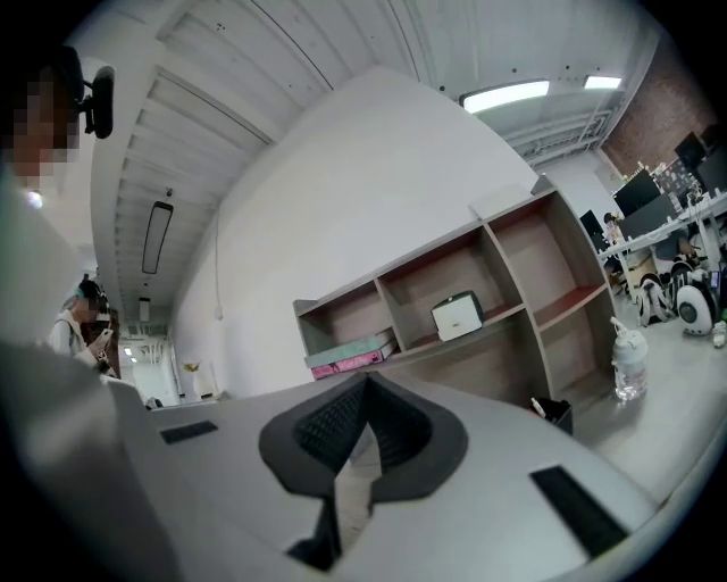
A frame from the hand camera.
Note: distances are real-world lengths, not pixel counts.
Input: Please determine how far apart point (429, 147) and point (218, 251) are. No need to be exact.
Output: ~172 cm
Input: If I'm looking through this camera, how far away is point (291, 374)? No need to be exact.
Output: ~72 cm
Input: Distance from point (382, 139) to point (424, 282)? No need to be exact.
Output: ~68 cm
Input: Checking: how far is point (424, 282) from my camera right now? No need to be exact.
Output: ~52 cm
